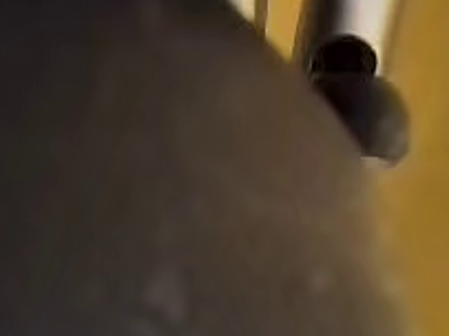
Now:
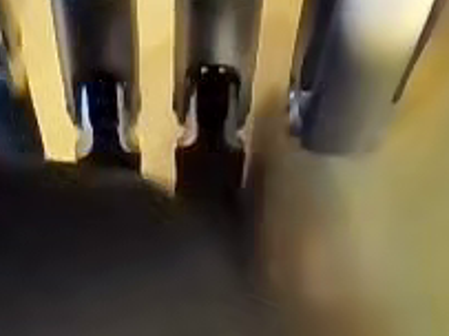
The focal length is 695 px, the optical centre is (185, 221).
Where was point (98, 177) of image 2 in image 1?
moved
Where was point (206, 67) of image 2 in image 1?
moved
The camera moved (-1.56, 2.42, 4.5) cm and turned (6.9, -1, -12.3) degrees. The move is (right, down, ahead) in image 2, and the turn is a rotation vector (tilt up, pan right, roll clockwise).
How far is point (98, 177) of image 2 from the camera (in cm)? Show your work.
Match in image 1: it moved, so can't triangulate
Estimated depth ≈ 10.1 cm
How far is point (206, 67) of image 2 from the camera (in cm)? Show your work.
Match in image 1: it moved, so can't triangulate
Estimated depth ≈ 12.4 cm
